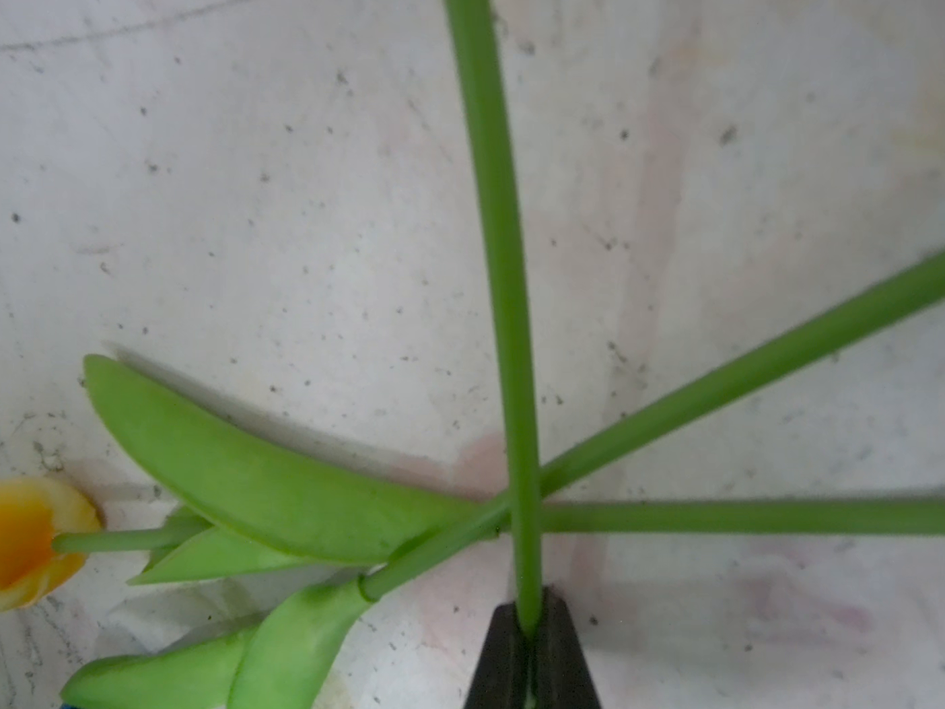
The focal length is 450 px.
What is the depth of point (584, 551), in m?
0.090
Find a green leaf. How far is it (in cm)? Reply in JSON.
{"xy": [293, 650], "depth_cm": 10.1}
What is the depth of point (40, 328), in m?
0.127
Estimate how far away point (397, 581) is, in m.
0.093
